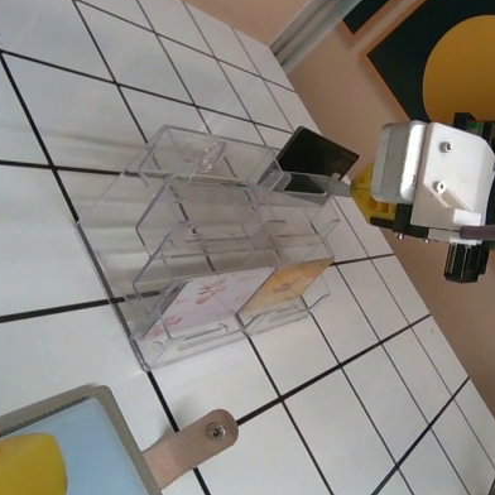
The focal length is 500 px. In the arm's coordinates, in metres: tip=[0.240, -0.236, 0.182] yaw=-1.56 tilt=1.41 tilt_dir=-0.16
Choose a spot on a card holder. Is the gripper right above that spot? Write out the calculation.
Card holder: at (90, 476)
Going straight down, the gripper lands: below the picture
Offset right in the picture ≈ 0.023 m
Offset up in the picture ≈ 0.064 m
Picture right, in the arm's axes = (cos(yaw), sin(yaw)) = (cos(-1.56), sin(-1.56)) = (0.011, -1.000)
Picture up, in the arm's axes = (-sin(yaw), cos(yaw)) = (1.000, 0.011)
Move = offset right × picture right + offset up × picture up = 0.023 × (0.011, -1.000) + 0.064 × (1.000, 0.011) = (0.064, -0.022) m
Target = tip + move = (0.240, -0.236) + (0.064, -0.022) = (0.304, -0.258) m
Distance to move = √(0.064² + (-0.022)²) = 0.068 m
Lined up (within 0.02 m)? 0.068 ≥ 0.02, so no
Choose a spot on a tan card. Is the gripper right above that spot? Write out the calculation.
Tan card: at (286, 283)
Going straight down, the gripper lands: below the picture
Offset right in the picture ≈ 0.111 m
Offset up in the picture ≈ 0.246 m
Picture right, in the arm's axes = (cos(yaw), sin(yaw)) = (cos(-1.56), sin(-1.56)) = (0.011, -1.000)
Picture up, in the arm's axes = (-sin(yaw), cos(yaw)) = (1.000, 0.011)
Move = offset right × picture right + offset up × picture up = 0.111 × (0.011, -1.000) + 0.246 × (1.000, 0.011) = (0.247, -0.108) m
Target = tip + move = (0.240, -0.236) + (0.247, -0.108) = (0.487, -0.344) m
Distance to move = √(0.247² + (-0.108)²) = 0.270 m
Lined up (within 0.02 m)? 0.270 ≥ 0.02, so no
